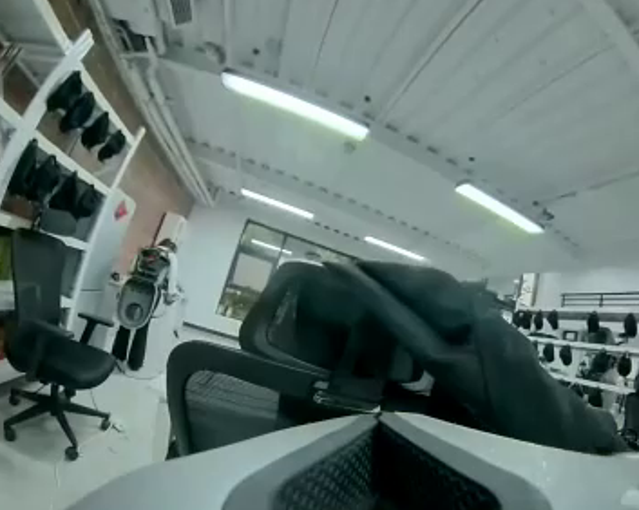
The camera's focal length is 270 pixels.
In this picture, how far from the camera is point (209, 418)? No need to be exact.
0.4 m
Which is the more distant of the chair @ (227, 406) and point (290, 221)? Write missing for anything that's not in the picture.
point (290, 221)
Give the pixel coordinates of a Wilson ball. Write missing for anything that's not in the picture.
missing
